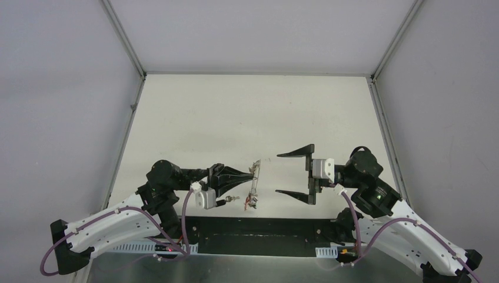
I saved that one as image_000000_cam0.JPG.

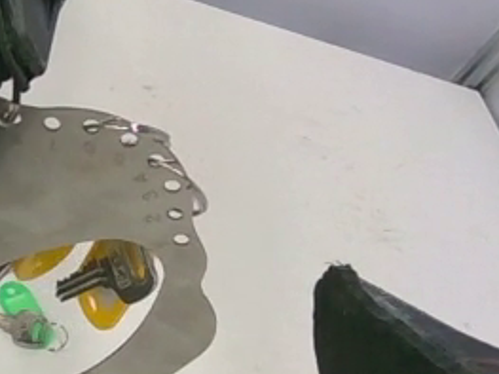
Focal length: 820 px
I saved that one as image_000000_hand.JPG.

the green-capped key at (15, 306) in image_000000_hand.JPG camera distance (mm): 491
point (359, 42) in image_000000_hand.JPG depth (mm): 1000
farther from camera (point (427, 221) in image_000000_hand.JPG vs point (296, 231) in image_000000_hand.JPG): point (427, 221) in image_000000_hand.JPG
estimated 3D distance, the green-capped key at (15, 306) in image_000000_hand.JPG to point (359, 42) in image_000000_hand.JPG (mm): 624
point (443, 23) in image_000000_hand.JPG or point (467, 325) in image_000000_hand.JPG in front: point (467, 325) in image_000000_hand.JPG
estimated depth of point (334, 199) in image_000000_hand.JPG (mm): 734
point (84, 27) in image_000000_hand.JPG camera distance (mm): 720
